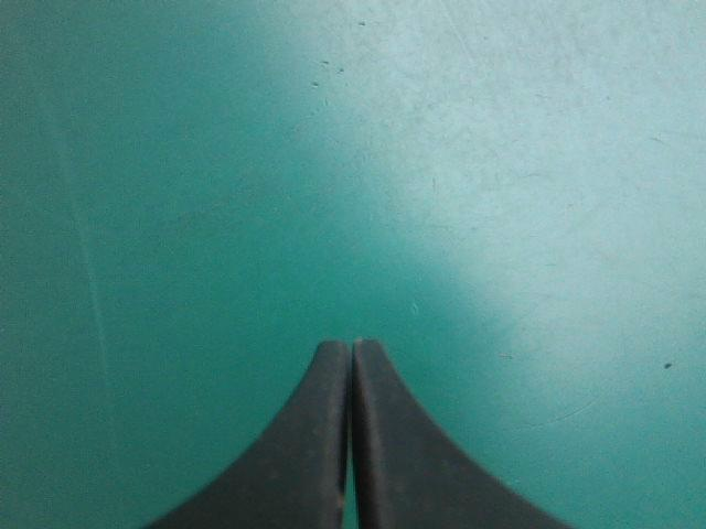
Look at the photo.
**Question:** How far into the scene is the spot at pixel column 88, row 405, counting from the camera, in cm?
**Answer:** 30.7 cm

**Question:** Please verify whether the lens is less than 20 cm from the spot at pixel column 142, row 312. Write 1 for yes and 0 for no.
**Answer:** 0

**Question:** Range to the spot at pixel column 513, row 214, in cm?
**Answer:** 28.4 cm

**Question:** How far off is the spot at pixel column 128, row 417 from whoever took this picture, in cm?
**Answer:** 30.4 cm

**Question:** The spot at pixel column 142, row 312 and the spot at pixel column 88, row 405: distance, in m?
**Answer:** 0.059 m

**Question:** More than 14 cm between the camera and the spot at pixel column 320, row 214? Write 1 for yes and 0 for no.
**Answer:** 1

